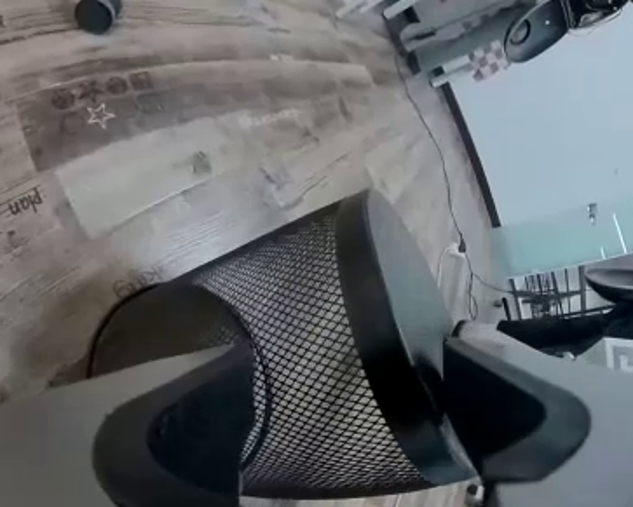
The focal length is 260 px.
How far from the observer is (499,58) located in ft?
4.274

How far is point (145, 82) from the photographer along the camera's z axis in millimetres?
306

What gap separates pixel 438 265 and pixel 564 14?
1.501 m

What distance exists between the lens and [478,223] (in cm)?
186.5

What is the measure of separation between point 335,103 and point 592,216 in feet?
9.503

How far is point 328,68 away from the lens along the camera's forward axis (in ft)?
2.170

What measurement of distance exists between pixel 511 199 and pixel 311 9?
8.451 ft

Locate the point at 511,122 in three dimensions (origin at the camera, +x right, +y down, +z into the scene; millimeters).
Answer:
(1766, -1166, 1821)

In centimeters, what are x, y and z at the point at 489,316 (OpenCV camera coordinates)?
(117.5, 47.1, 159.9)

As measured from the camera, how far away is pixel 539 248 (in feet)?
7.448

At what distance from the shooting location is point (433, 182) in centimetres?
116.9

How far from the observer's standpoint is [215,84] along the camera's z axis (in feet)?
1.286

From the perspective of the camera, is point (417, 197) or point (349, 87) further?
point (417, 197)

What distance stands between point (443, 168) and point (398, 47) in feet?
2.613

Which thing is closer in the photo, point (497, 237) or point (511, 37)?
point (511, 37)

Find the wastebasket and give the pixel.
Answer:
(309, 344)

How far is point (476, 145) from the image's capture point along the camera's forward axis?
6.981 ft

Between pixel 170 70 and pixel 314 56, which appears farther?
pixel 314 56
